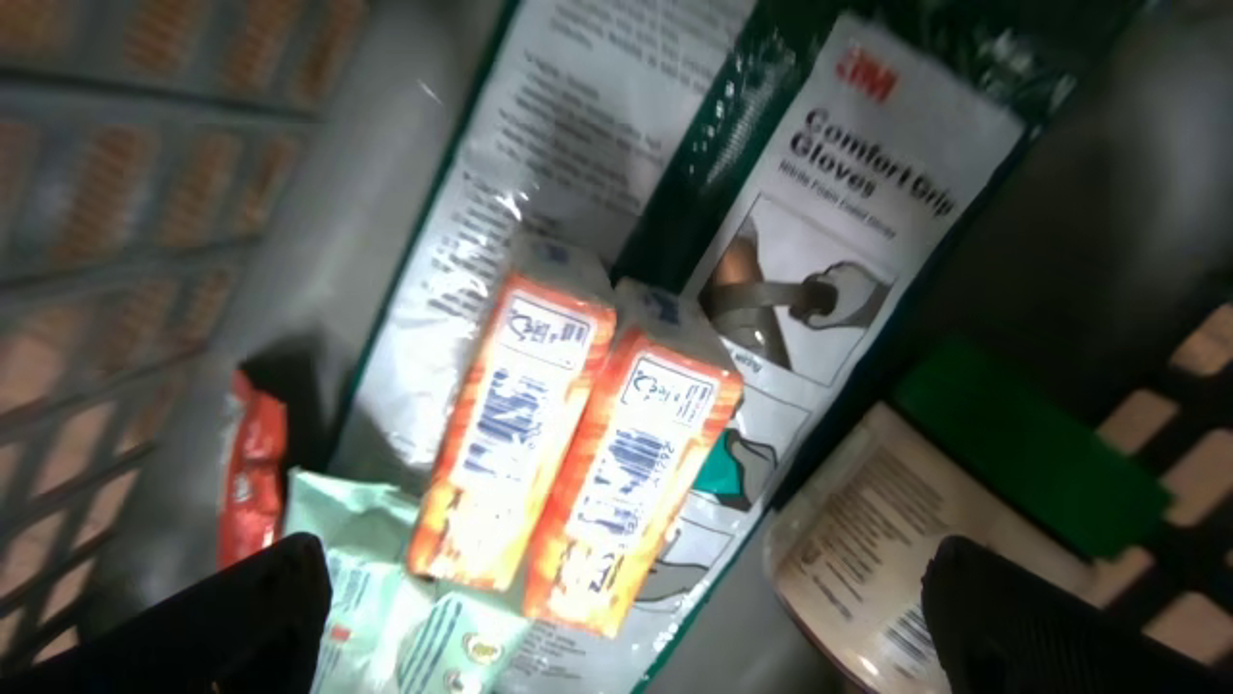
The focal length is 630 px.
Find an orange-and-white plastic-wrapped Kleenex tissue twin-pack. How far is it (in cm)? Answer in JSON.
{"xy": [546, 344], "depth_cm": 12.3}
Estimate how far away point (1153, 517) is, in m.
0.146
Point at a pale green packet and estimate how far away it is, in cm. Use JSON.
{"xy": [420, 637], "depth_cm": 18.3}
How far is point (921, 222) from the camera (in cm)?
16.9
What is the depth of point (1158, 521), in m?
0.146
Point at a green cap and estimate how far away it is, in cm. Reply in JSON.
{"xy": [1025, 450], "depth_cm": 14.5}
